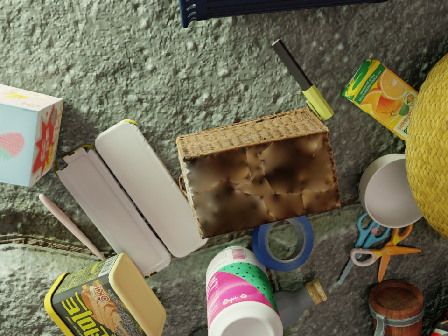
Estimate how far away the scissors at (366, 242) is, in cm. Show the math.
Edge pixels: (377, 223), (337, 284)
Physical span across the view ≈ 11.3 cm
Span in pixels = √((377 − 337)² + (284 − 223)²) = 73 px
Focal length ≈ 430 px
Distance = focal length × physical span ÷ span in pixels = 430 × 11.3 ÷ 73 = 66.6 cm
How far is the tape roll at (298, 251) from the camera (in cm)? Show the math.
Edge pixels: (251, 243), (313, 243)
Physical span across the view ≈ 8.8 cm
Span in pixels = 313 − 251 = 62 px
Distance = focal length × physical span ÷ span in pixels = 430 × 8.8 ÷ 62 = 61.0 cm
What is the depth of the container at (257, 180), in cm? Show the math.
Edge pixels: (180, 188), (333, 153)
Physical span across the view ≈ 20.0 cm
Span in pixels = √((333 − 180)² + (188 − 153)²) = 157 px
Distance = focal length × physical span ÷ span in pixels = 430 × 20.0 ÷ 157 = 54.8 cm
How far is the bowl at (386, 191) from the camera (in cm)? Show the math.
Edge pixels: (379, 157), (400, 228)
Physical span across the view ≈ 10.6 cm
Span in pixels = √((400 − 379)² + (228 − 157)²) = 74 px
Distance = focal length × physical span ÷ span in pixels = 430 × 10.6 ÷ 74 = 61.6 cm
